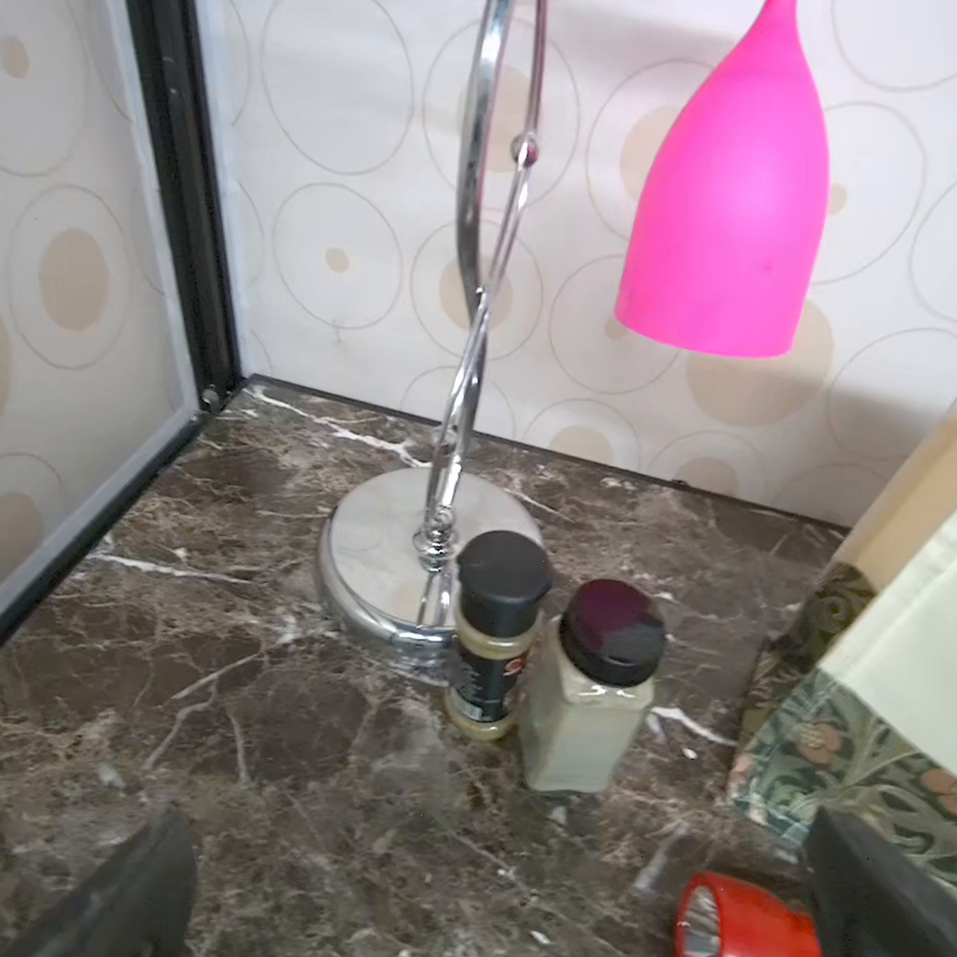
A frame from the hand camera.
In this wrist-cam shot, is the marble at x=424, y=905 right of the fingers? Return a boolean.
false
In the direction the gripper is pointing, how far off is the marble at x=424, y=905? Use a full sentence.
Measured along the approach axis, the fingertips are short of the marble at x=424, y=905 by 9.8cm.
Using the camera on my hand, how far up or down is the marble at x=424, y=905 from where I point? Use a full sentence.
To bring the jaws onto the marble at x=424, y=905 vertically in the wrist view, the gripper should travel 17.1cm down.
